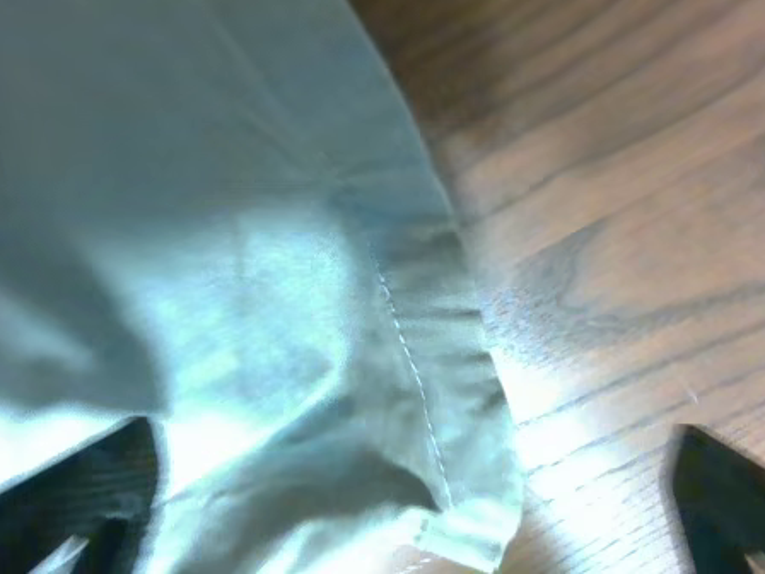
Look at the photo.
the cloth seen at (168, 250) L/R of the gripper:
Left
remaining TCP advance to the cloth seen at (168, 250):
0.040 meters
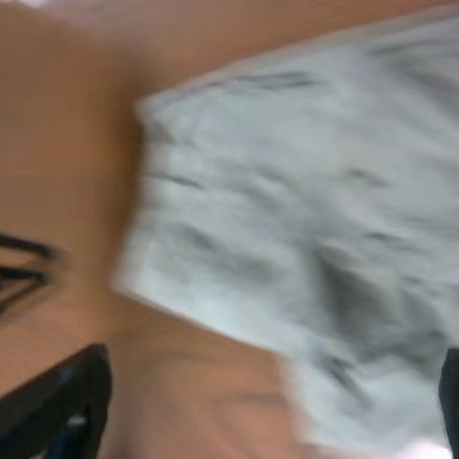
the cloth seen at (408, 180) L/R of the gripper:
Right
remaining TCP advance to the cloth seen at (408, 180):
0.187 meters
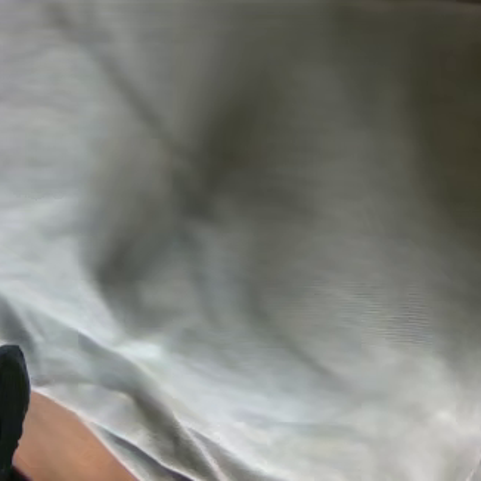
remaining TCP advance to the cloth seen at (294, 180):
0.022 meters
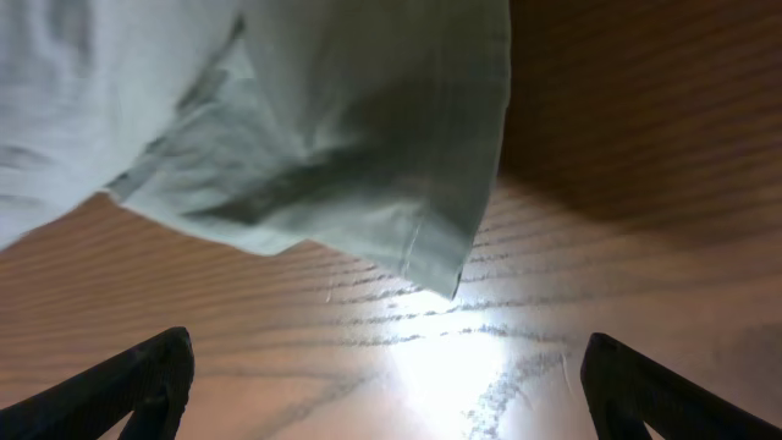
remaining TCP advance to the cloth seen at (330, 146):
0.077 meters
